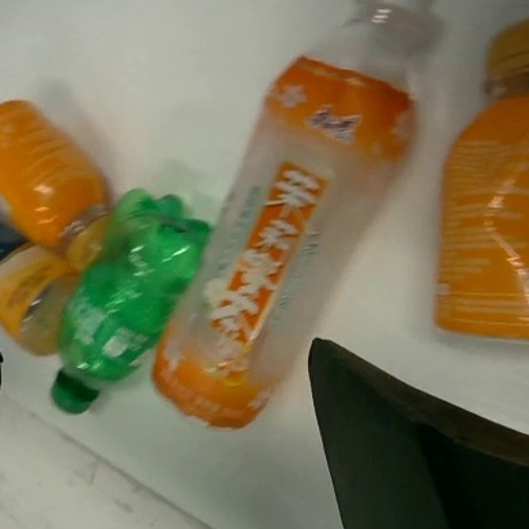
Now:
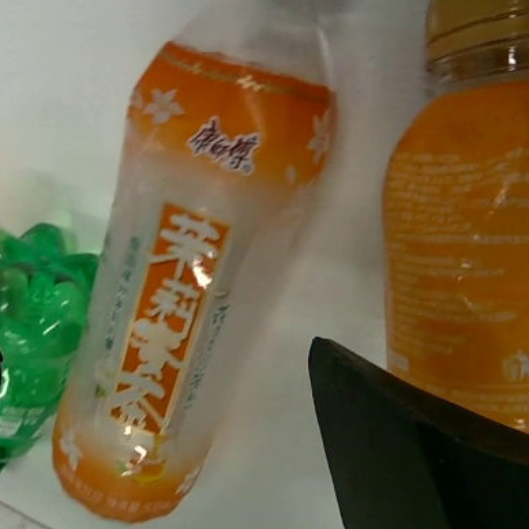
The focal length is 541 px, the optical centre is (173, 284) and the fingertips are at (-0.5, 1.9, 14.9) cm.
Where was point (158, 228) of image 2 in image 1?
[275, 180]
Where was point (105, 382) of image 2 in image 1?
[212, 298]
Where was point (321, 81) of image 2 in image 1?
[406, 89]
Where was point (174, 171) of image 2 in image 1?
[292, 139]
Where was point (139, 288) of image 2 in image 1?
[253, 224]
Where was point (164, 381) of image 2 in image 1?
[258, 300]
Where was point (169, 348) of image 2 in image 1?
[267, 273]
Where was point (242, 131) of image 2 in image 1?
[347, 113]
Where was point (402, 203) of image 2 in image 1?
[454, 172]
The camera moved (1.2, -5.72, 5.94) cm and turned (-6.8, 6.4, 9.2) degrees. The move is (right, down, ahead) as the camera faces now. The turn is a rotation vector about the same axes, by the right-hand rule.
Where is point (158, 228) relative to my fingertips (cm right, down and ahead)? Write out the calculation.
Same point in image 1: (275, 180)
Lens distortion: small
Corrected for the turn = (275, 180) rotated by (6.8, -6.4, -9.2) degrees = (193, 103)
Shift in y = 103 − 228 = -125 px
Pixels from centre = 103 − 284 = -181 px
Depth = (focal length × move down − pixels from centre × move ahead) ÷ shift = (541 × (-5.72) − (-181) × 5.94) ÷ (-125) = (-3094.52 − (-1075.14)) ÷ (-125) = -2019.38 ÷ (-125) = 16.2 cm
Right of the camera = (x − centre x) × depth ÷ focal length = (158 − 173) × 16.2 ÷ 541 = -0.4 cm
Down from the camera = (y − centre y) × depth ÷ focal length = (228 − 284) × 16.2 ÷ 541 = -1.7 cm
Offset = (right, down, depth) − fingertips = (-0.4, -1.7, 16.2) − (-0.5, 1.9, 14.9) = (0.1, -3.6, 1.3) cm
Between the fingers? no
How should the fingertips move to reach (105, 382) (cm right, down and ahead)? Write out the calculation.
Same point in image 1: (212, 298)
Lens distortion: small
Corrected for the turn = (212, 298) rotated by (6.8, -6.4, -9.2) degrees = (148, 232)
Shift in y = 232 − 382 = -150 px
Pixels from centre = 232 − 284 = -52 px
Depth = (focal length × move down − pixels from centre × move ahead) ÷ shift = (541 × (-5.72) − (-52) × 5.94) ÷ (-150) = (-3094.52 − (-308.88)) ÷ (-150) = -2785.64 ÷ (-150) = 18.6 cm
Right of the camera = (x − centre x) × depth ÷ focal length = (105 − 173) × 18.6 ÷ 541 = -2.3 cm
Down from the camera = (y − centre y) × depth ÷ focal length = (382 − 284) × 18.6 ÷ 541 = 3.4 cm
Offset = (right, down, depth) − fingertips = (-2.3, 3.4, 18.6) − (-0.5, 1.9, 14.9) = (-1.8, 1.5, 3.7) cm
Between the fingers? no
